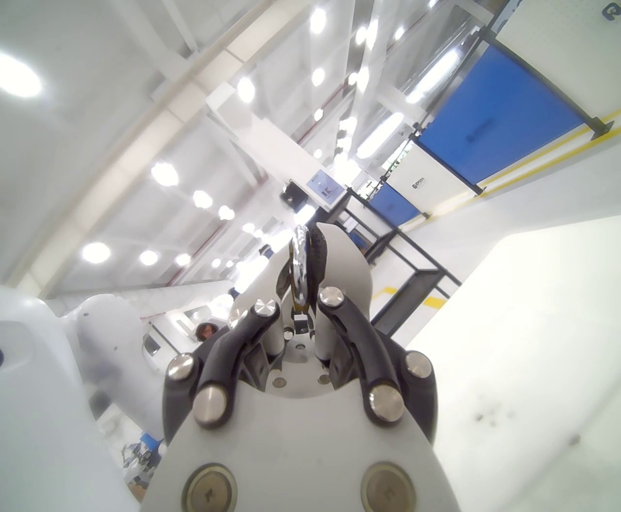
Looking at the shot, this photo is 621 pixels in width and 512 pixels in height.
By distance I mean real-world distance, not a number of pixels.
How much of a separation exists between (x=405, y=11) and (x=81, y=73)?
16.916 feet

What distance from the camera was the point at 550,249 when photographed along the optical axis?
423 mm

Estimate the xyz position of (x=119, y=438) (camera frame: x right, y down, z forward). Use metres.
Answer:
(-3.191, 3.334, 3.520)

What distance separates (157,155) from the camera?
3.117m

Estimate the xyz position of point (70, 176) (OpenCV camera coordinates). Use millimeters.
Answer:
(-3070, -817, 2802)

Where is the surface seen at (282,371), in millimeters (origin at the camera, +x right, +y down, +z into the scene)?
(-22, 109, 192)

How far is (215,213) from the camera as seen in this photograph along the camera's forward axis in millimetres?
5494

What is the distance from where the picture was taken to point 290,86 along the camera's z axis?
4.158 metres

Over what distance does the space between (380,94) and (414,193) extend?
9.293ft

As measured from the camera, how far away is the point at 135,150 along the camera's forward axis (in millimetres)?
3013

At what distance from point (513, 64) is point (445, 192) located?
64.65 inches

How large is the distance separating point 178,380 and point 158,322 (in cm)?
673.2

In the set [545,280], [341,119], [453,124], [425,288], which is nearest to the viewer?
[545,280]

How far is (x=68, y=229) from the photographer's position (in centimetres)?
299.6

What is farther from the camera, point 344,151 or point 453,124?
point 344,151

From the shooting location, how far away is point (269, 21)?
2.891m

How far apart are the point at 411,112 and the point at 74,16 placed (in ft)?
17.046

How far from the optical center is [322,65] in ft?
13.925

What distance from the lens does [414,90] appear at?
468.2cm

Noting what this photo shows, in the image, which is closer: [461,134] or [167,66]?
[461,134]

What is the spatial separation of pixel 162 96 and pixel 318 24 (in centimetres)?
265.1

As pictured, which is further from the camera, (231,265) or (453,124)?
(231,265)

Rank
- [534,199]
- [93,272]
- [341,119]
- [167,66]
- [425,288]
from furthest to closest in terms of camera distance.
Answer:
[341,119] > [93,272] > [167,66] > [534,199] > [425,288]
